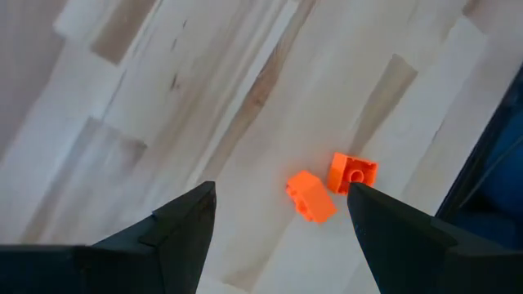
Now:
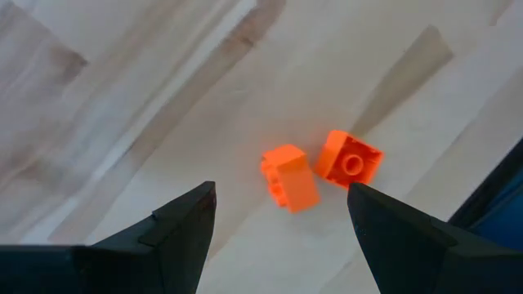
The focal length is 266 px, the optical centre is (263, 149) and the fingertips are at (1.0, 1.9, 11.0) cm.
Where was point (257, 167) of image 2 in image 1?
[284, 193]
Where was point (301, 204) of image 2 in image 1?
[323, 217]
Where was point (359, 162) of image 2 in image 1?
[361, 175]
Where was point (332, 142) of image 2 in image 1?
[337, 163]
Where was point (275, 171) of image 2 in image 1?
[299, 194]
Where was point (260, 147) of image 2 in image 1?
[283, 176]
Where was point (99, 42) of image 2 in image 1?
[153, 130]
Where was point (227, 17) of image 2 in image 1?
[240, 89]
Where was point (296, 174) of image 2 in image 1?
[314, 193]
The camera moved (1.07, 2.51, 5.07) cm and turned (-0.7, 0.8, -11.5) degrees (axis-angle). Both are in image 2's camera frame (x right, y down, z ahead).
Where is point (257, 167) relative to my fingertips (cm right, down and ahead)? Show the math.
Same point in image 1: (284, 193)
Lens distortion: small
Corrected for the turn = (284, 193) rotated by (0.7, -0.8, 11.5) degrees = (271, 193)
Shift in y = 193 - 167 = 26 px
Pixels from centre = 193 - 149 = 44 px
Depth = (focal length · move down - pixels from centre · move ahead) / shift = (266 · 2.51 - 44 · 5.07) / 26 = (667.66 - 223.08) / 26 = 444.58 / 26 = 17.1 cm
Right of the camera = (x - centre x) · depth / focal length = (257 - 263) · 17.1 / 266 = -0.4 cm
Down from the camera = (y - centre y) · depth / focal length = (167 - 149) · 17.1 / 266 = 1.2 cm
Offset = (right, down, depth) - fingertips = (-0.4, 1.2, 17.1) - (1.0, 1.9, 11.0) = (-1.4, -0.7, 6.1) cm
If I closed now, would that point be between the fingertips? no
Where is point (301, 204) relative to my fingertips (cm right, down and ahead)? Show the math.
Same point in image 1: (323, 217)
Lens distortion: small
Corrected for the turn = (323, 217) rotated by (0.7, -0.8, 11.5) degrees = (305, 224)
Shift in y = 224 - 204 = 20 px
Pixels from centre = 224 - 149 = 75 px
Depth = (focal length · move down - pixels from centre · move ahead) / shift = (266 · 2.51 - 75 · 5.07) / 20 = (667.66 - 380.25) / 20 = 287.41 / 20 = 14.4 cm
Right of the camera = (x - centre x) · depth / focal length = (301 - 263) · 14.4 / 266 = 2.1 cm
Down from the camera = (y - centre y) · depth / focal length = (204 - 149) · 14.4 / 266 = 3.0 cm
Offset = (right, down, depth) - fingertips = (2.1, 3.0, 14.4) - (1.0, 1.9, 11.0) = (1.1, 1.1, 3.4) cm
If I closed now, would that point be between the fingertips? no
